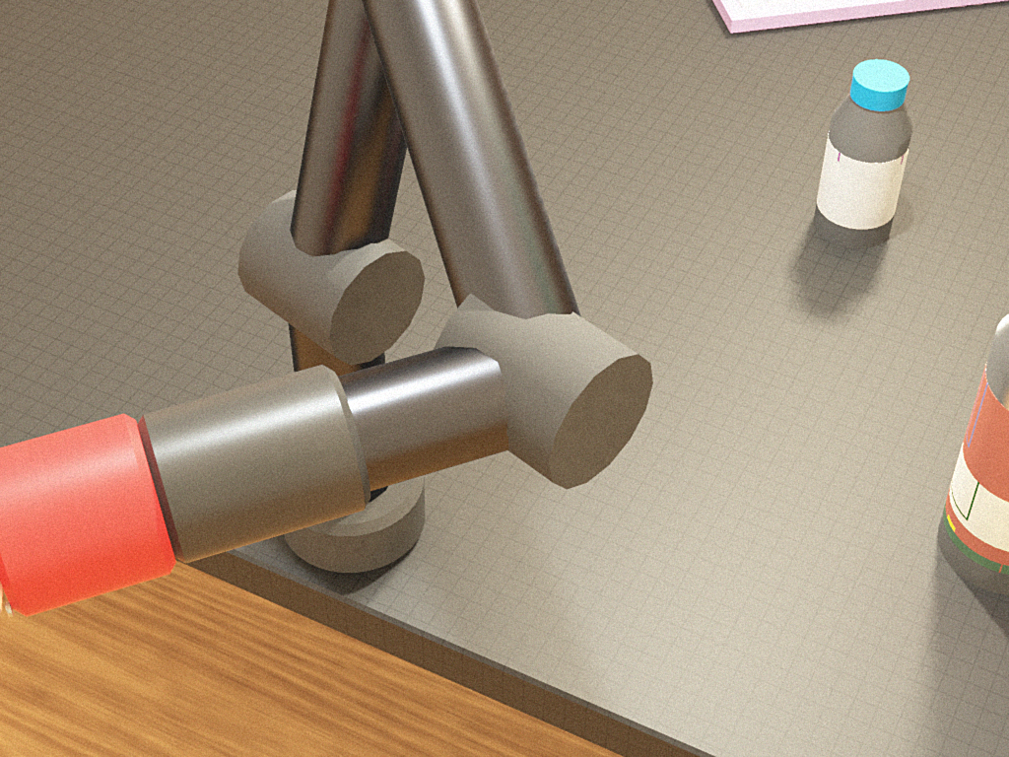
Query: how far is the spot at 871,298 from the bottle at 865,158 in real life
Result: about 79 mm
Query: how far is the spot at 870,233 from the spot at 487,51 in real life
Result: about 419 mm
Query: how far is the spot at 342,540 from the spot at 986,421 in real life
Result: about 298 mm
Query: how far is the spot at 703,112 from the spot at 350,551 in real life
Result: about 426 mm
Query: how far away is the bottle at 865,158 from the camera in this shot
Result: about 923 mm
